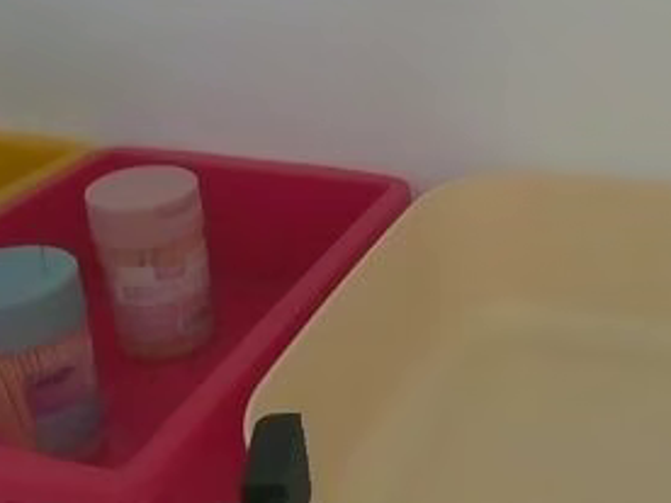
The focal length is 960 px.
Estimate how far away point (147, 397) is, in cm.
42.0
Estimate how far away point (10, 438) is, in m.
0.354
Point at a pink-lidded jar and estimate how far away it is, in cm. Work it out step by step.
Pixel: (142, 210)
Edges: (138, 169), (169, 356)
Apparent size = √((169 - 138)² + (356 - 169)²) = 190 px
Real size ≈ 8.7 cm
Distance = focal length · real size / apparent size = 960 · 8.7 / 190 = 44.0 cm
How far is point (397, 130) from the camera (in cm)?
47.4
